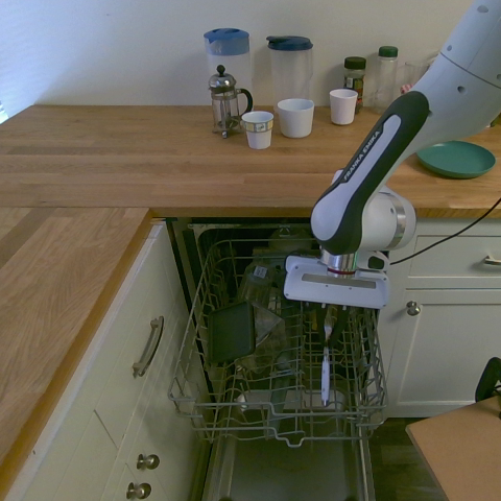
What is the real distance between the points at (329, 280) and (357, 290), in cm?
5.7
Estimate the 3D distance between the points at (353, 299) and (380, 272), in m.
0.072
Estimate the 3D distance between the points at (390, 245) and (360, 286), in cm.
14.0
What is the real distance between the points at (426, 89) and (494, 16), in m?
0.104
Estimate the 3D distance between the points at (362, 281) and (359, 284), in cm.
0.8
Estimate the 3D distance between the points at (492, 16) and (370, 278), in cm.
44.5
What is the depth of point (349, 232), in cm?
59.4
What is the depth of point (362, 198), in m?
0.576
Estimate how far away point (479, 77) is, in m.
0.502
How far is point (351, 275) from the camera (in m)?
0.763
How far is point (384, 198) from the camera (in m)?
0.648
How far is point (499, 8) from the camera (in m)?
0.475
